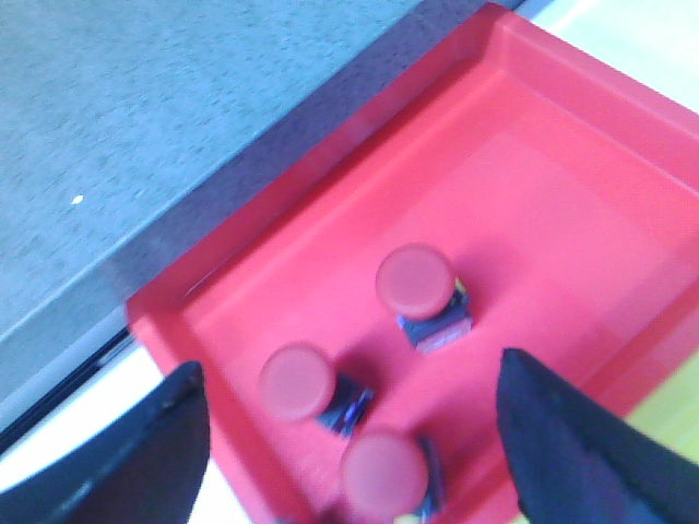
### Image-space vertical direction needed to move the red tray at pixel (x=528, y=161) onto the red button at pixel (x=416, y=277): up or down?
down

### In terms of width, is the red button smaller than 0.07 m?
yep

### The red tray at pixel (x=528, y=161) is the destination. Which way should the red button be pushed: left or right?
right

